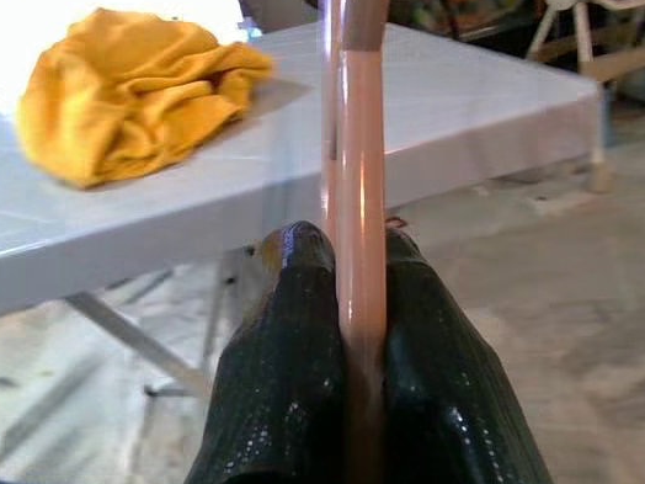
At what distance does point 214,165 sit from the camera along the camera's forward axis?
0.347 meters

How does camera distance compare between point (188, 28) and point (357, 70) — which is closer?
point (357, 70)

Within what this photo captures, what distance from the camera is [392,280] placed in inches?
2.85

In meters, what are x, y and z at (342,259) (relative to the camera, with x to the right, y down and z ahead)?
(0.003, 0.002, 0.067)

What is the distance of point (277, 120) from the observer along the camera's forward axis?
411mm

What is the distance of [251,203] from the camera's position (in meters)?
0.311

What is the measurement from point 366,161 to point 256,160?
0.280 m

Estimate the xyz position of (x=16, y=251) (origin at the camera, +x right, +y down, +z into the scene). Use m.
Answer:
(-0.184, 0.006, 0.290)

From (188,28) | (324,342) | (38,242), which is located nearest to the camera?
(324,342)

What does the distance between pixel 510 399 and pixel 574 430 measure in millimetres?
995

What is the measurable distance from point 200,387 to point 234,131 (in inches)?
15.45

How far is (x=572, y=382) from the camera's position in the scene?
988 millimetres

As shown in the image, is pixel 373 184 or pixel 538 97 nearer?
pixel 373 184

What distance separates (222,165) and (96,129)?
0.095m

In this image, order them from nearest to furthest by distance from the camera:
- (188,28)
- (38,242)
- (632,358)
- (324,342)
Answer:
(324,342), (38,242), (188,28), (632,358)

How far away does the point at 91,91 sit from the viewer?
353 millimetres

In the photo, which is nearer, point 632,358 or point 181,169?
point 181,169

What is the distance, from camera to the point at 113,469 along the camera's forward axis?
1.038m

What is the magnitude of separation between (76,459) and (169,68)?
1.007 metres

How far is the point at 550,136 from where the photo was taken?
1.137 feet

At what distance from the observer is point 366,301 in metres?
0.065

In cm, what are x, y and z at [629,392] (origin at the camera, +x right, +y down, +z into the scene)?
(56.7, 27.8, 94.6)

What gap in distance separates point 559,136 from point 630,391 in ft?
2.644
